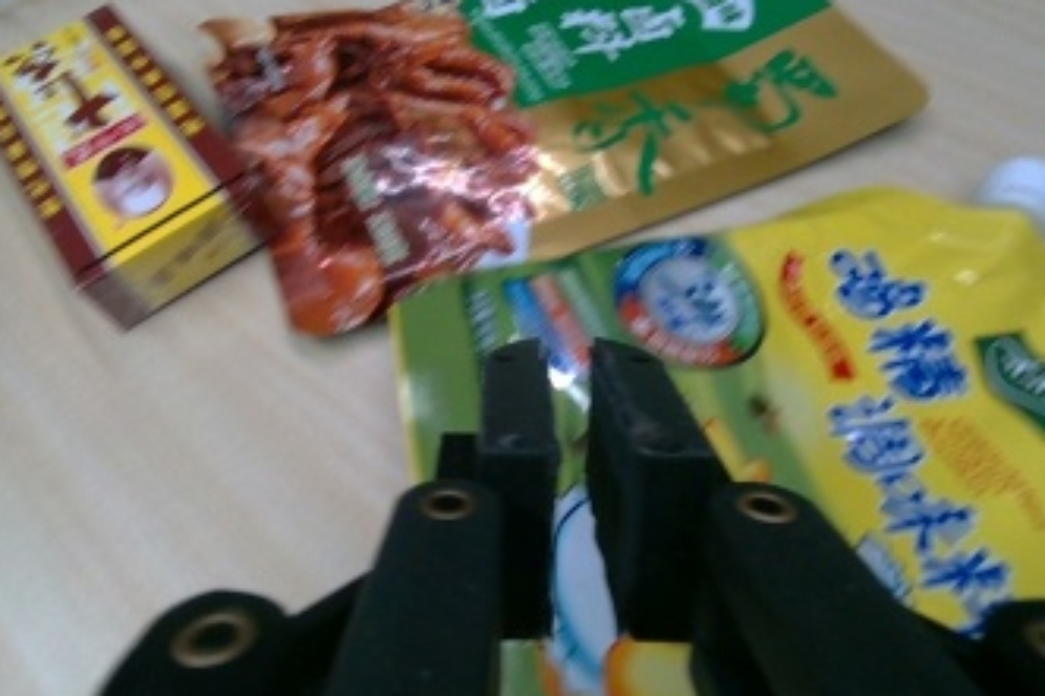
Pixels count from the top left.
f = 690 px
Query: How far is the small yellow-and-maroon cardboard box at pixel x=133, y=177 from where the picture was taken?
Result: 20.5 cm
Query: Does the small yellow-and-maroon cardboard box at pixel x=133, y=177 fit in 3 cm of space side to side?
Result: no
